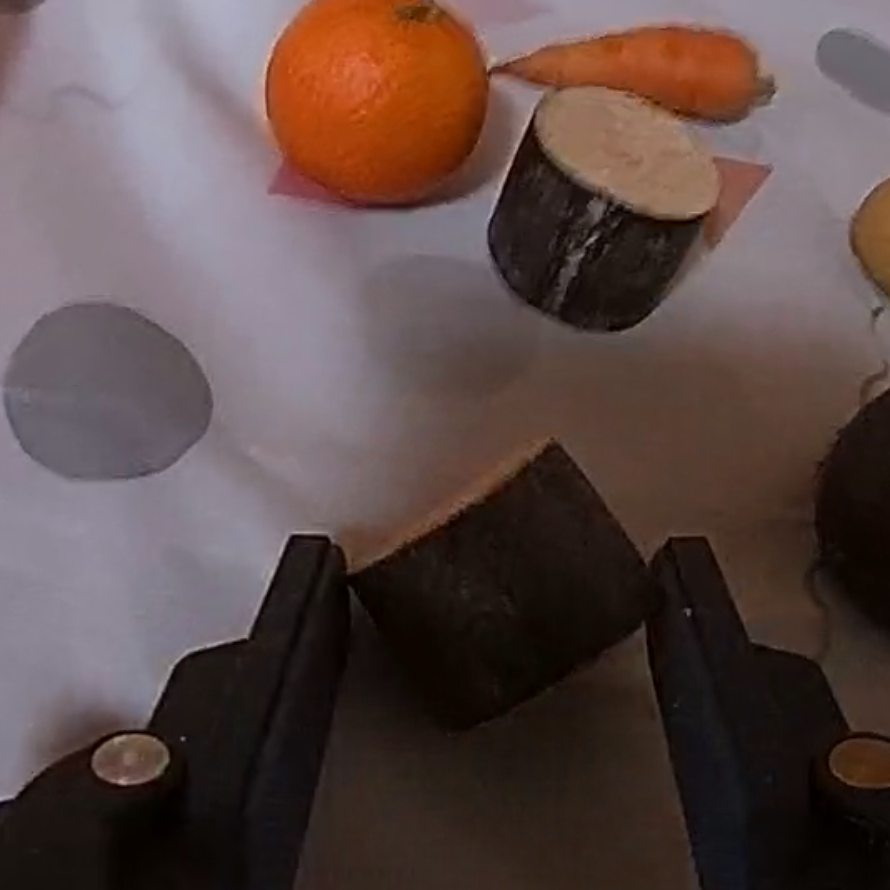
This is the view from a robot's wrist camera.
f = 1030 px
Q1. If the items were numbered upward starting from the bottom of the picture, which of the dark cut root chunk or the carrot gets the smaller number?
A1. The dark cut root chunk

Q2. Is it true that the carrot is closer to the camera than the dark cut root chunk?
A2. No

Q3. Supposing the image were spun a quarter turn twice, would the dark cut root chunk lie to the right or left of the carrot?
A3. Right

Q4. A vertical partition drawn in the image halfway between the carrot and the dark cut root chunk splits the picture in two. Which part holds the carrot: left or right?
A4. Right

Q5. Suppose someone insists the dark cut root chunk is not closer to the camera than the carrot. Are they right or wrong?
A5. Wrong

